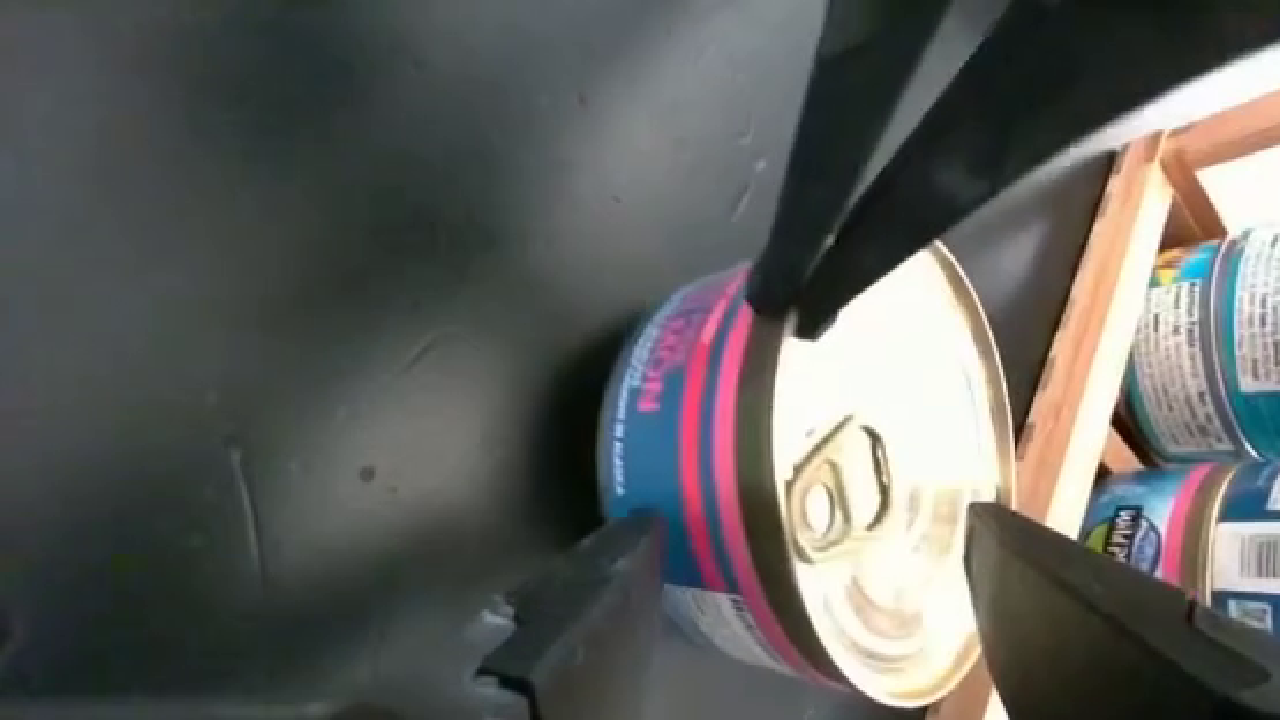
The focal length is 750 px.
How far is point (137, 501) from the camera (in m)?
0.109
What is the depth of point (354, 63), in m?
0.133
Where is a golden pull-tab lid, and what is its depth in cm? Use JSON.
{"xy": [847, 515], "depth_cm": 12.8}
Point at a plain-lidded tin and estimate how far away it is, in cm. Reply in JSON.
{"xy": [812, 451], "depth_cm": 12.2}
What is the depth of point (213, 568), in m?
0.114
